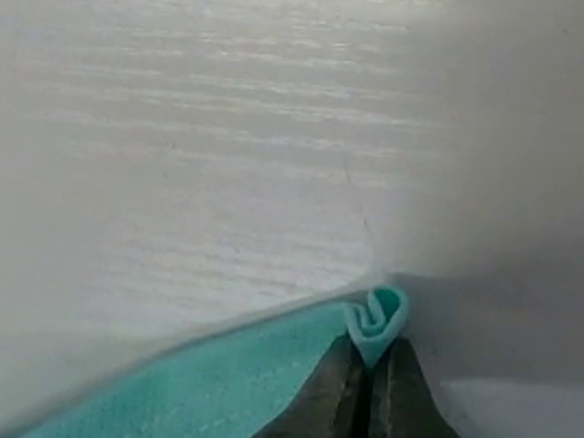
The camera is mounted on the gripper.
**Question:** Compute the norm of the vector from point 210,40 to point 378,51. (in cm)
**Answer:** 2.7 cm

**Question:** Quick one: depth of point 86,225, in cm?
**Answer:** 15.8 cm

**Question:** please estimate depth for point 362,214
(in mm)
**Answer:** 139 mm

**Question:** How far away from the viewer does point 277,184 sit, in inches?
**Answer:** 5.6 in

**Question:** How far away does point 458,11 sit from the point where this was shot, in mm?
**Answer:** 121 mm

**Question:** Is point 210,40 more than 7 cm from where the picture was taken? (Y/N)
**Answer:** Y

